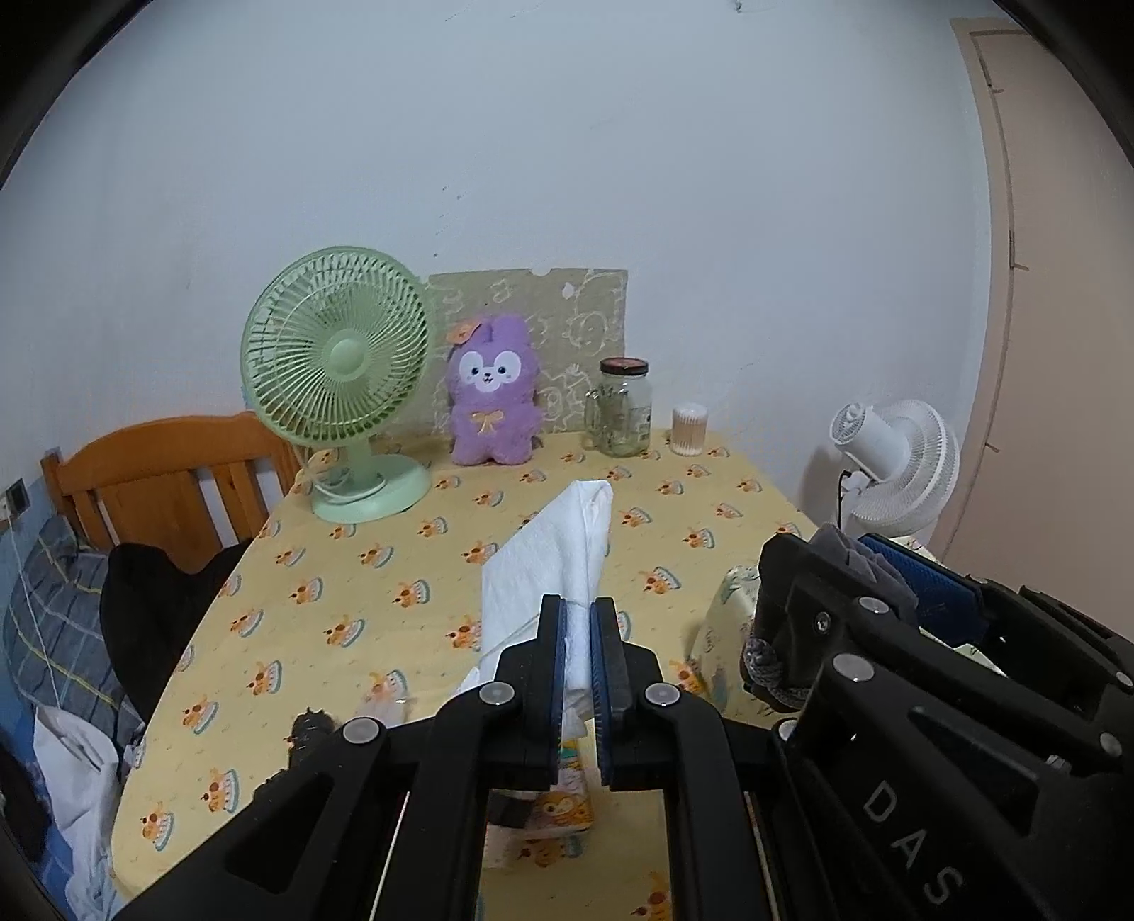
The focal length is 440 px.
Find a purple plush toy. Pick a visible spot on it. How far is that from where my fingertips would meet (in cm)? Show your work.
Where the fingertips would meet: at (571, 609), depth ≈ 13.1 cm
Purple plush toy: at (494, 369), depth ≈ 59.3 cm
Ahead = object depth - fingertip depth = 59.3 - 13.1 = 46.2 cm
Right of the fingertips ≈ -10.9 cm
Down from the fingertips ≈ -21.3 cm
Total distance = √(ahead² + right² + down²) = √(46.2² + (-10.9)² + (-21.3)²) = 52.0 cm
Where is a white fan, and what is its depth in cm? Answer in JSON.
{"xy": [904, 445], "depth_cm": 64.2}
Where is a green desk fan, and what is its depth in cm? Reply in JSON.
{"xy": [337, 337], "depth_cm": 35.6}
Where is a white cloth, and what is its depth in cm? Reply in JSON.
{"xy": [557, 555], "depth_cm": 14.1}
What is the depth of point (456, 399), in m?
0.61
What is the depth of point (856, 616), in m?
0.07
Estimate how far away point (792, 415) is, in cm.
79.3
